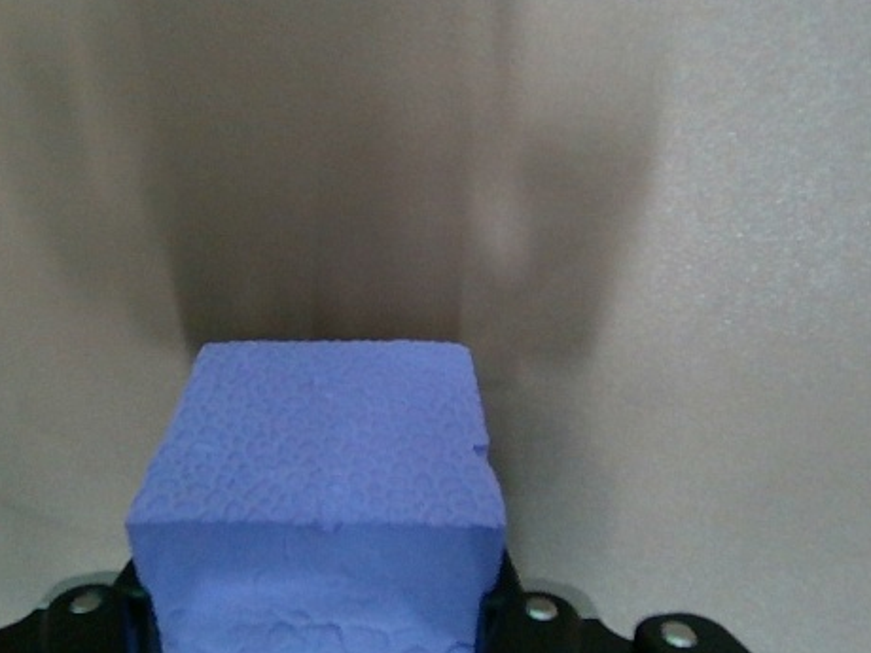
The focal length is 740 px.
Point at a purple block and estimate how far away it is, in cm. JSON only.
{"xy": [319, 513], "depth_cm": 11.5}
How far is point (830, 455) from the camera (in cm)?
15.8
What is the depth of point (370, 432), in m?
0.13
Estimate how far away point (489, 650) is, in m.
0.10
